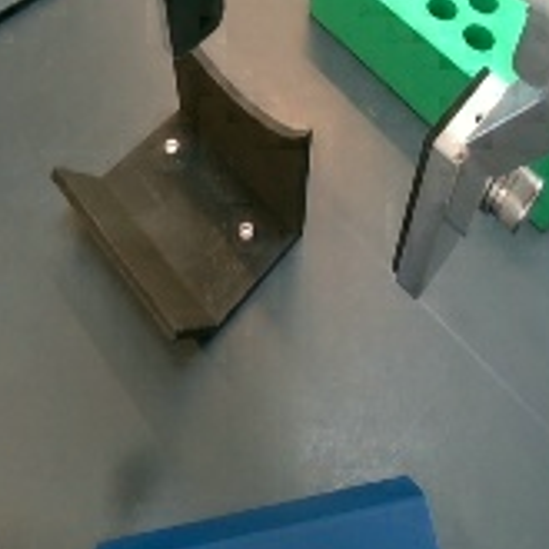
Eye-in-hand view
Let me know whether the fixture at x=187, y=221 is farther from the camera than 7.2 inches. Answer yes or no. Yes
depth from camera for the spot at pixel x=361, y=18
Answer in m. 0.388 metres
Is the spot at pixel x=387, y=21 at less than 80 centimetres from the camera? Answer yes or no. Yes
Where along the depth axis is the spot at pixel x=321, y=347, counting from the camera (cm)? 31.4 centimetres
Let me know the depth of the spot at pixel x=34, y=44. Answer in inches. 16.3 inches
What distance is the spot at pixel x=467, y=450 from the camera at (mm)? 291 millimetres
